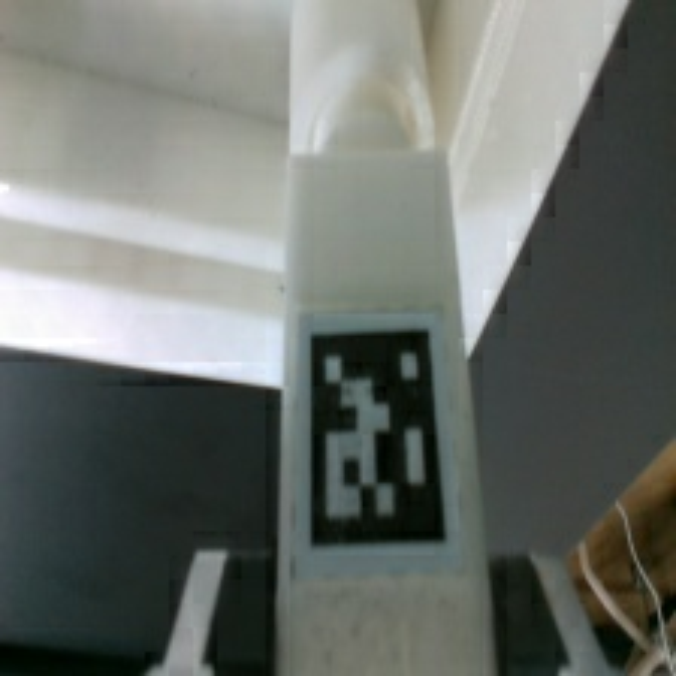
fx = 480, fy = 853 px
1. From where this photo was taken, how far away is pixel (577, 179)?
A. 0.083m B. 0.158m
B
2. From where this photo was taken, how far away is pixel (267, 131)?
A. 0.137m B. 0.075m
A
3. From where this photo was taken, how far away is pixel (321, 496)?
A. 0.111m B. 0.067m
B
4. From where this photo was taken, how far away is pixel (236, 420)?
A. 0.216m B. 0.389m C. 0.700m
A
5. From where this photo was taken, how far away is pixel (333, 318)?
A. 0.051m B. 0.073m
B
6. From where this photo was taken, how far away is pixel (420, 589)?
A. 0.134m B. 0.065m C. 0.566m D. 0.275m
B
